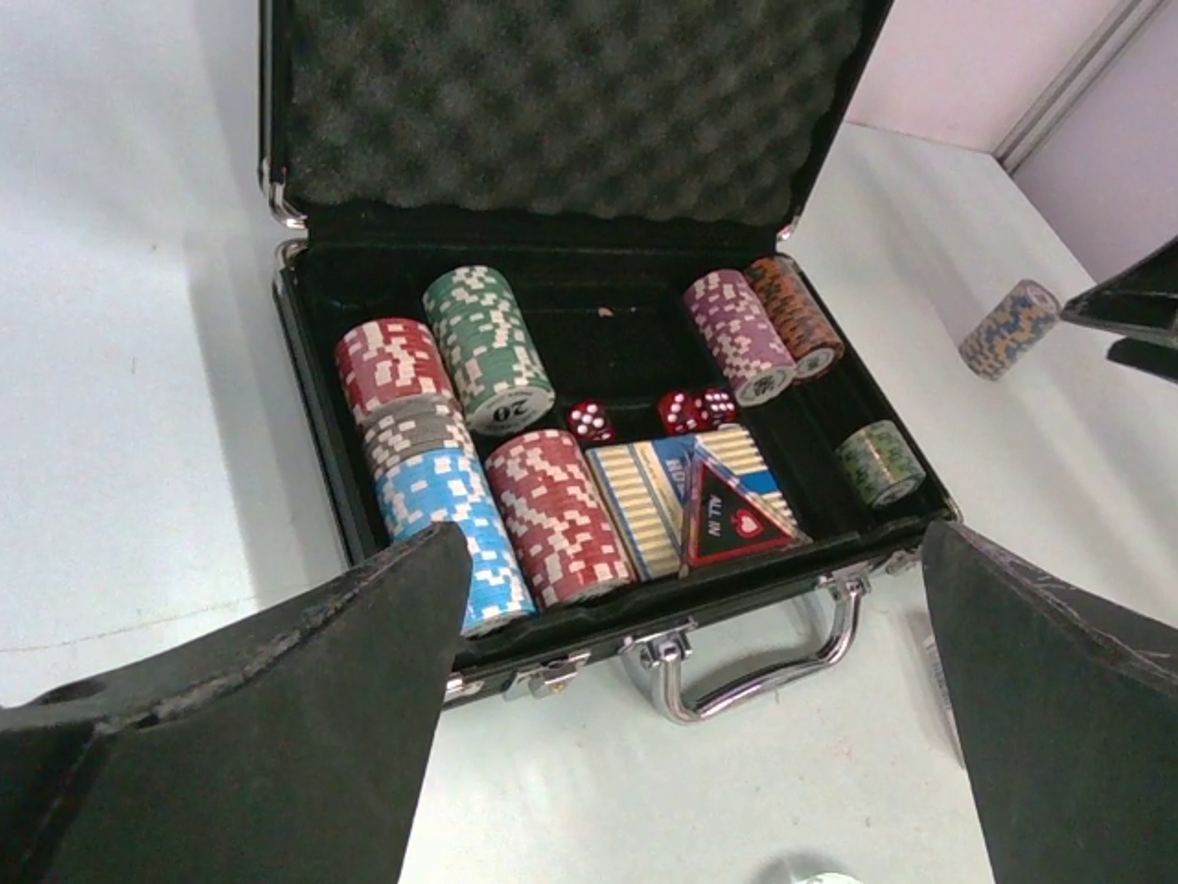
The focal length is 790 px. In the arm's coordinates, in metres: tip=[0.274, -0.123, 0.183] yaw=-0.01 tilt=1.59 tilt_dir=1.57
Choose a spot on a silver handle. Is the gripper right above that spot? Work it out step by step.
Silver handle: at (654, 654)
Going straight down, the gripper lands at: (477, 800)
Error right in the picture ~ 0.051 m
Error up in the picture ~ 0.052 m
Picture right, in the arm's axes = (cos(yaw), sin(yaw)) = (cos(-0.01), sin(-0.01)) = (1.000, -0.010)
Picture up, in the arm's axes = (-sin(yaw), cos(yaw)) = (0.010, 1.000)
Move = error right * picture right + error up * picture up = 0.051 * (1.000, -0.010) + 0.052 * (0.010, 1.000) = (0.052, 0.051) m
Goal = tip + move = (0.274, -0.123) + (0.052, 0.051) = (0.326, -0.072) m
Distance to move = sqrt(0.052**2 + 0.051**2) = 0.073 m
Lined up (within 0.02 m)? 0.073 >= 0.02, so no
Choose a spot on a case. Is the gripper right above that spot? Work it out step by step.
Case: at (578, 142)
Going straight down, the gripper lands at: (477, 800)
Error right in the picture ~ -0.021 m (measured in the arm's xy plane; from this camera angle, the point appears right of the landing spot)
Error up in the picture ~ 0.282 m
Picture right, in the arm's axes = (cos(yaw), sin(yaw)) = (cos(-0.01), sin(-0.01)) = (1.000, -0.010)
Picture up, in the arm's axes = (-sin(yaw), cos(yaw)) = (0.010, 1.000)
Move = error right * picture right + error up * picture up = -0.021 * (1.000, -0.010) + 0.282 * (0.010, 1.000) = (-0.018, 0.282) m
Goal = tip + move = (0.274, -0.123) + (-0.018, 0.282) = (0.256, 0.159) m
Distance to move = sqrt((-0.018)**2 + 0.282**2) = 0.283 m
Lined up (within 0.02 m)? 0.283 >= 0.02, so no
